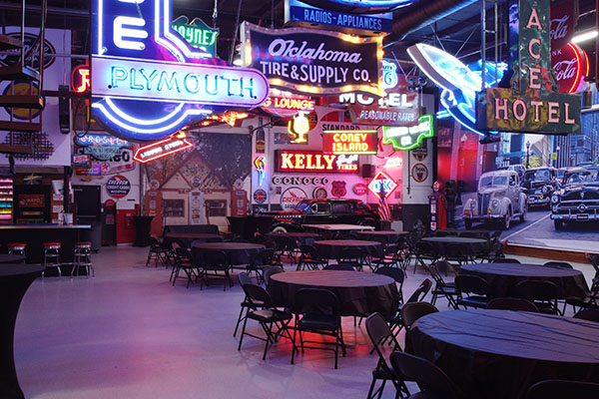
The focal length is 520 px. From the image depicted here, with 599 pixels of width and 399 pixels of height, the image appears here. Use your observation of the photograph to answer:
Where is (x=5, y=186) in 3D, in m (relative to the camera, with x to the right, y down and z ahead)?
(-7.38, -0.34, 13.08)

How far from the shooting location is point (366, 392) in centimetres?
429

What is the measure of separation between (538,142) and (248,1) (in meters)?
8.36

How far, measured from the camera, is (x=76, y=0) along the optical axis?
12.0 metres

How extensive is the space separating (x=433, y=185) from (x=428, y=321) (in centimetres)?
1429

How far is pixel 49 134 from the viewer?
11.2 meters

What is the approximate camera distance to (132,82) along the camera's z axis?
16.1 ft

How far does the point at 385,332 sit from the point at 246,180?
15197 mm

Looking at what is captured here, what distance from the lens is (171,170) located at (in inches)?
704

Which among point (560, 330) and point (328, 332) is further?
point (328, 332)

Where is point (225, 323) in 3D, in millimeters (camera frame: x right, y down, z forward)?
(-934, 1561, 6543)

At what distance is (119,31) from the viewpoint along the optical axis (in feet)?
16.7

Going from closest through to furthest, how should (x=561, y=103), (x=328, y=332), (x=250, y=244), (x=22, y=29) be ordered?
(x=22, y=29) < (x=328, y=332) < (x=561, y=103) < (x=250, y=244)

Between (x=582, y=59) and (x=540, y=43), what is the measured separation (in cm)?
420

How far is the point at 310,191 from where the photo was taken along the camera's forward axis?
19234mm

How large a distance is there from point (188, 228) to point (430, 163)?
29.6 feet

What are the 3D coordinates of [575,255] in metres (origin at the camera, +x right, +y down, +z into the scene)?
(6.67, 1.36, 12.58)

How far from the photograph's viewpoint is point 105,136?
1444cm

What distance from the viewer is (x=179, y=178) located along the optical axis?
59.1ft

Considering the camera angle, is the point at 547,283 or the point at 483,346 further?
the point at 547,283

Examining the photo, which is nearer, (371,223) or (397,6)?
(397,6)

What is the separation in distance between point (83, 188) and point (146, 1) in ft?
42.7

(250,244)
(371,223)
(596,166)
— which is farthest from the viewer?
(371,223)
